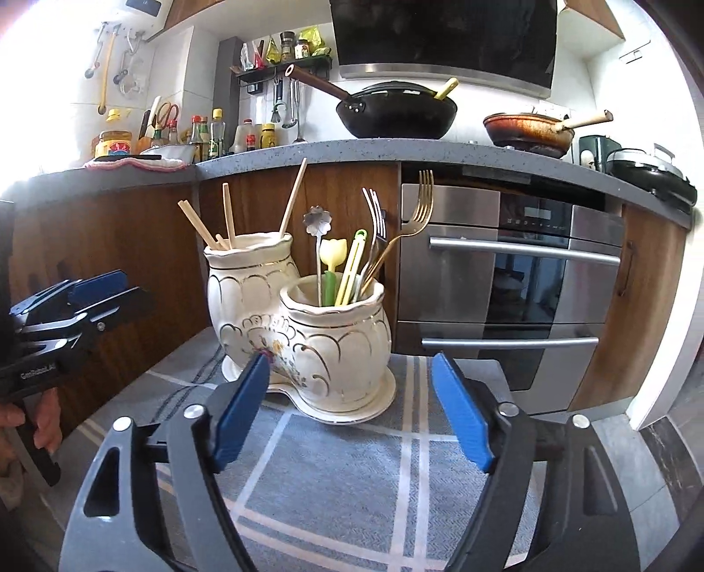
### Give me the range from the camera to point 280,390.
approximately 23.6 centimeters

### Is the distance from the camera to point 467,246 greater than the distance to point 264,135? Reply YES or NO.
NO

### Estimate the extra distance from the camera to point 377,65 compared with point 121,334.
approximately 42.2 centimeters

### What distance separates point 127,236 from the camera?
approximately 37.4 centimeters

### How far off is point 559,147 from whoever took this picture?
approximately 53.8 centimeters

